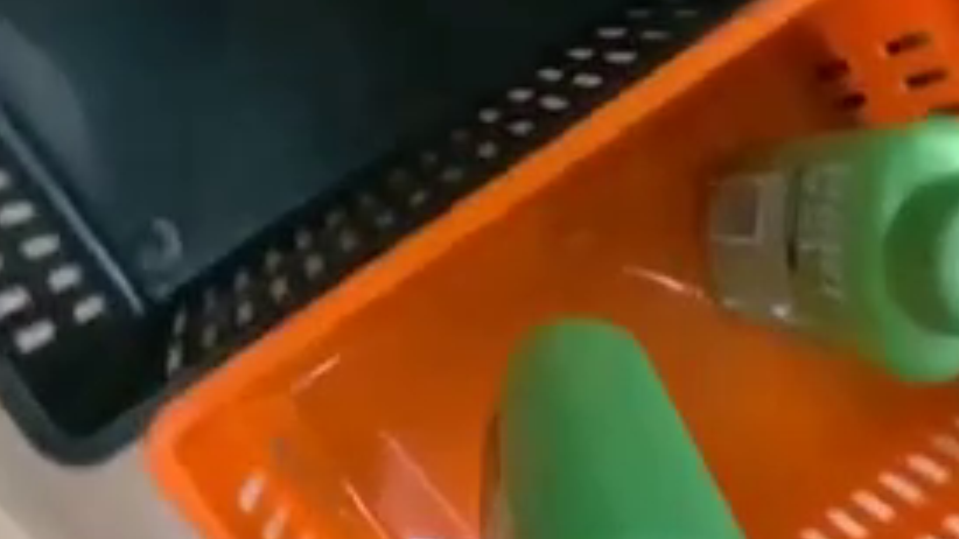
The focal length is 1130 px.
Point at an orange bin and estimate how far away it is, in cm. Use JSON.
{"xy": [922, 495], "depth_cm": 23.1}
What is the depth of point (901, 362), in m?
0.168
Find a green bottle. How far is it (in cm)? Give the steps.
Position in the image: (894, 246)
Endpoints: (882, 130), (919, 379)
Apparent size = √((919 - 882)² + (379 - 130)²) = 252 px
Real size ≈ 3.7 cm
Depth = focal length × real size / apparent size = 1130 × 3.7 / 252 = 16.6 cm
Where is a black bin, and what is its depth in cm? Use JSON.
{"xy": [145, 36], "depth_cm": 21.0}
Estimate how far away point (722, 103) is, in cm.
22.5
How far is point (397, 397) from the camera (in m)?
0.231
